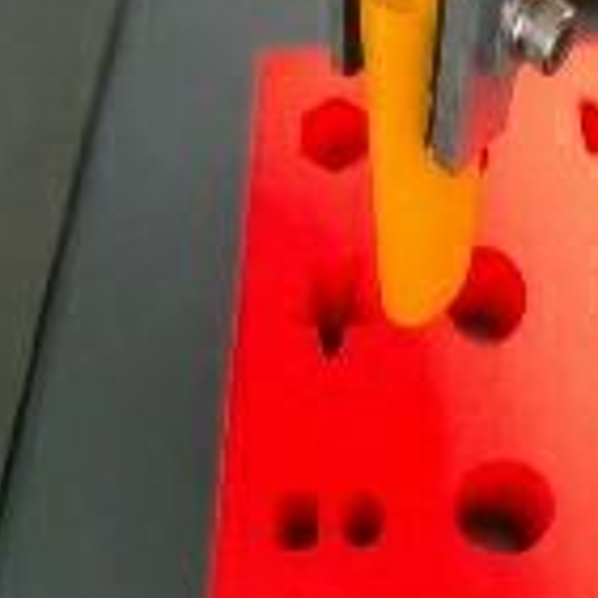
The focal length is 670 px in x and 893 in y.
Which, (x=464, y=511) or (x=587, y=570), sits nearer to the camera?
(x=587, y=570)

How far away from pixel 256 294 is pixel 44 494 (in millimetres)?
125

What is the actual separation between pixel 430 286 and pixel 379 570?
3.88 inches

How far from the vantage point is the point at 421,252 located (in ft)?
0.565

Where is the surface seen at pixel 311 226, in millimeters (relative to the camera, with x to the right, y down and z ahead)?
(6, -25, 303)

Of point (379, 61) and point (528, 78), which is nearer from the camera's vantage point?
point (379, 61)

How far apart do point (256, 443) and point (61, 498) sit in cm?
11.1

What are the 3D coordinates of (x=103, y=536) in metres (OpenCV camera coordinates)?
(-0.086, 0.079, 0.317)

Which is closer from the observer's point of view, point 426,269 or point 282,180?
point 426,269

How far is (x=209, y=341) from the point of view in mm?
345

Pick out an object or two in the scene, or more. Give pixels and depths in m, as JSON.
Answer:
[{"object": "red block", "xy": [561, 540], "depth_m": 0.241}, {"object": "long orange-yellow peg", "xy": [409, 137], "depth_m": 0.142}]

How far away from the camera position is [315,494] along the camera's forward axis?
262mm

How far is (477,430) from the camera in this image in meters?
0.259

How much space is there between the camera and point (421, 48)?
4.90 inches

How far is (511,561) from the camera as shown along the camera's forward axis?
0.241 meters

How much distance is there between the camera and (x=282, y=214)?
1.007 feet

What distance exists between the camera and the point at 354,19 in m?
0.139

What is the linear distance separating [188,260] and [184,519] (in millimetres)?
103
